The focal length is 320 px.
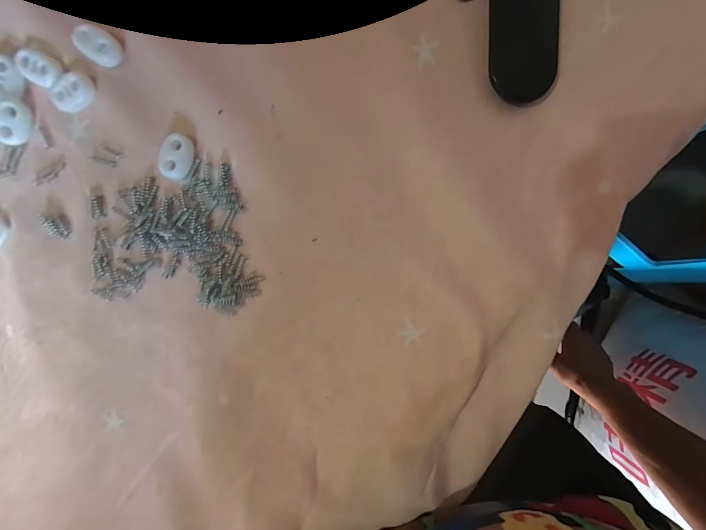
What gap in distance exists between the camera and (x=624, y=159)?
0.501 ft

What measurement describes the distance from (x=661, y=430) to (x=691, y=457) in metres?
0.036

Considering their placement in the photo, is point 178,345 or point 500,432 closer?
point 178,345

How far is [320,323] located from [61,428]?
151mm

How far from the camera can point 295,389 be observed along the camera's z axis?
16.9cm

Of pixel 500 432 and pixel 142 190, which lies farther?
pixel 500 432

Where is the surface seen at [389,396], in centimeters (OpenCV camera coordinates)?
(1.9, 6.9, 16.7)

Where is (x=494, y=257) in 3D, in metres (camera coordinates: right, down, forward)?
(0.071, -0.004, 0.160)

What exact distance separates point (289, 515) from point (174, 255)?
150 mm

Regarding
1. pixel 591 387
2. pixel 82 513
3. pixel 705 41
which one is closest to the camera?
pixel 705 41

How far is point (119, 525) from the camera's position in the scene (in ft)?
0.574

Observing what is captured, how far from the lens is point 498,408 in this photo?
0.189m

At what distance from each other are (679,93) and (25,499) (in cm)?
39.7

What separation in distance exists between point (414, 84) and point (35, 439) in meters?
0.270

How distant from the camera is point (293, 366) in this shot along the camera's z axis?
16.9 cm

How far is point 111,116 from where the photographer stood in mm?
164

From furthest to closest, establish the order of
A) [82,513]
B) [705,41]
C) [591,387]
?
[591,387] > [82,513] > [705,41]

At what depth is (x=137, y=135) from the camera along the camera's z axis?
0.540 feet

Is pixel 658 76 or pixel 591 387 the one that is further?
pixel 591 387

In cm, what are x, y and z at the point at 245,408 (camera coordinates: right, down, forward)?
(-5.7, 7.6, 16.8)

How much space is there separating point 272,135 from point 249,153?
15 mm

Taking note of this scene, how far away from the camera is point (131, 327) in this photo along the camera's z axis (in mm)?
170

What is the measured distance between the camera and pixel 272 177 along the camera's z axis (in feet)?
0.536
